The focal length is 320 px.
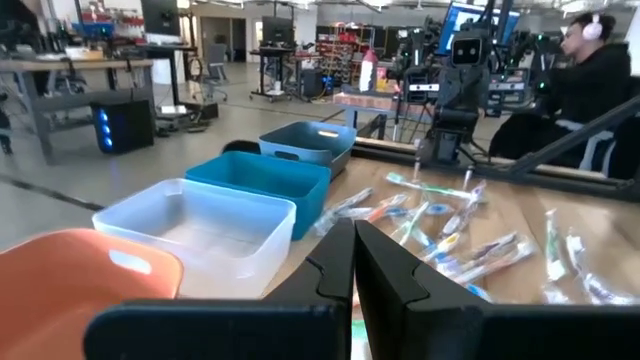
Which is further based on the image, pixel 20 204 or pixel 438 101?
pixel 20 204

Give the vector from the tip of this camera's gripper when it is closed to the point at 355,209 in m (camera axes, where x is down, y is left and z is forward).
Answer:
(0.024, -0.044, 0.416)

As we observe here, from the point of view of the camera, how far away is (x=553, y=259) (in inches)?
16.45

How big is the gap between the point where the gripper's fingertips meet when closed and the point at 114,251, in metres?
0.257

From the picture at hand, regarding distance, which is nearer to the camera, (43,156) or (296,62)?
(43,156)

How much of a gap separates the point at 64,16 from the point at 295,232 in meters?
4.611

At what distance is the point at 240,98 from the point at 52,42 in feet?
8.349

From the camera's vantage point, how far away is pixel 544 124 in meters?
1.860

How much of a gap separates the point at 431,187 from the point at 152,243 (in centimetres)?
50.2

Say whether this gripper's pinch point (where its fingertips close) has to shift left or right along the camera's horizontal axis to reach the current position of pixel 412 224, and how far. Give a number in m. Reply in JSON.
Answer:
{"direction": "right", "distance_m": 0.124}

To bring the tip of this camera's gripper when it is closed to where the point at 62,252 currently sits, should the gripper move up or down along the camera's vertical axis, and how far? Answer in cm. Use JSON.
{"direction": "down", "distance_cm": 4.2}

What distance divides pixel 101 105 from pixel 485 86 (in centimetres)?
349.0

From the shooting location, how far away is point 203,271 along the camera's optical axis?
0.300m

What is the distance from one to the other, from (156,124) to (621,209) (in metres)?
4.237

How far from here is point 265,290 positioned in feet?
1.128

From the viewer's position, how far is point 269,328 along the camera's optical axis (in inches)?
1.36

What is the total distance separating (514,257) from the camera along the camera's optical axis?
418mm

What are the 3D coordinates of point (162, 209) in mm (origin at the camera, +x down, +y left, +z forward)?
(35, 210, 424)

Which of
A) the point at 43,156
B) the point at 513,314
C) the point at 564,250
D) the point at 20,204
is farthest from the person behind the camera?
the point at 43,156

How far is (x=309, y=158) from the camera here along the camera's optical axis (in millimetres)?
554

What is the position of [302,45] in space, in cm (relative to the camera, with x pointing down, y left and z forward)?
(-206.9, 29.4, 486.1)

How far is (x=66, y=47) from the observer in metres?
3.184

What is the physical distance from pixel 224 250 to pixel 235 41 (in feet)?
17.046

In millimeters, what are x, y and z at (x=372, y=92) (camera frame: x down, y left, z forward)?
(-544, -303, 1947)

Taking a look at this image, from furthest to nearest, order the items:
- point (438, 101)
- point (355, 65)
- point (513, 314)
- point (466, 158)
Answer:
1. point (355, 65)
2. point (466, 158)
3. point (438, 101)
4. point (513, 314)

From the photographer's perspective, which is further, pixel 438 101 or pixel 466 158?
pixel 466 158

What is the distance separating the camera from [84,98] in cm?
315.3
